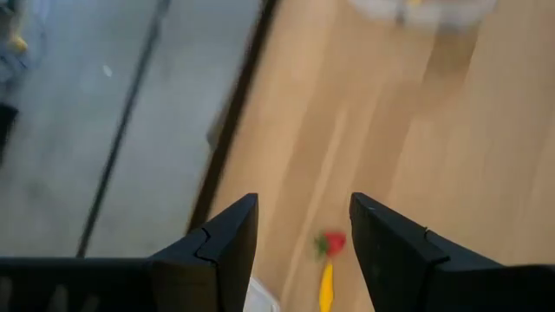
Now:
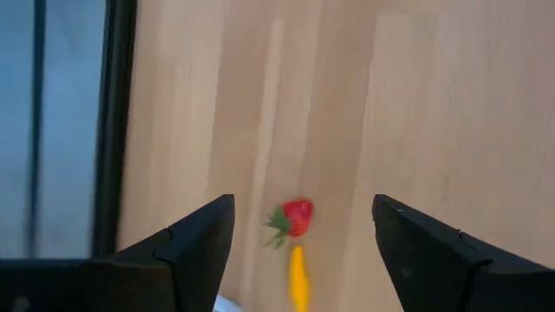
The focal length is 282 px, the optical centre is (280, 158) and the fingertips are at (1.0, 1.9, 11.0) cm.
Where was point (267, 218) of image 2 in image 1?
[313, 241]
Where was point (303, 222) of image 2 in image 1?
[337, 247]
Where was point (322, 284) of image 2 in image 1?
[343, 296]
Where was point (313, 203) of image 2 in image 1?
[347, 236]
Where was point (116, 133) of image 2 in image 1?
[219, 162]
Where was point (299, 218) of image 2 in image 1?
[335, 244]
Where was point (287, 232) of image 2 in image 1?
[325, 252]
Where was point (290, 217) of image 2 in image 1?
[329, 242]
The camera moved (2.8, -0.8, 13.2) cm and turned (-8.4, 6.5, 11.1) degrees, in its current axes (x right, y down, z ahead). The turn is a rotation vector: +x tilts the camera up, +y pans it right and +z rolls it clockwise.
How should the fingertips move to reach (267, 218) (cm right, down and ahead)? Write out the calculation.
Match in image 1: (313, 241)
Lens distortion: small
With the camera's turn undone = (313, 241) rotated by (8.4, -6.5, -11.1) degrees = (291, 193)
Parallax in y = 193 - 218 = -25 px
Pixels from centre = 193 - 158 = 35 px
Depth = (focal length * move down - pixels from centre * move ahead) / parallax = (282 * (-0.8) - 35 * 13.2) / (-25) = (-225.6 - 462) / (-25) = -687.6 / (-25) = 27.5 cm
Right of the camera = (x - centre x) * depth / focal length = (267 - 280) * 27.5 / 282 = -1.3 cm
Down from the camera = (y - centre y) * depth / focal length = (218 - 158) * 27.5 / 282 = 5.9 cm
Offset = (right, down, depth) - fingertips = (-1.3, 5.9, 27.5) - (1.0, 1.9, 11.0) = (-2.3, 4.0, 16.5) cm
Would closing now pinch that exact spot? no
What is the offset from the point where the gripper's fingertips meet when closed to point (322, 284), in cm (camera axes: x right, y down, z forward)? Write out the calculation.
Match in image 1: (343, 296)
Lens distortion: small
With the camera's turn undone = (343, 296) rotated by (8.4, -6.5, -11.1) degrees = (327, 235)
Parallax in y = 235 - 284 = -49 px
Pixels from centre = 235 - 158 = 77 px
Depth = (focal length * move down - pixels from centre * move ahead) / parallax = (282 * (-0.8) - 77 * 13.2) / (-49) = (-225.6 - 1016.4) / (-49) = -1242 / (-49) = 25.3 cm
Right of the camera = (x - centre x) * depth / focal length = (322 - 280) * 25.3 / 282 = 3.8 cm
Down from the camera = (y - centre y) * depth / focal length = (284 - 158) * 25.3 / 282 = 11.3 cm
Offset = (right, down, depth) - fingertips = (3.8, 11.3, 25.3) - (1.0, 1.9, 11.0) = (2.8, 9.4, 14.3) cm
Would closing now pinch that exact spot? no
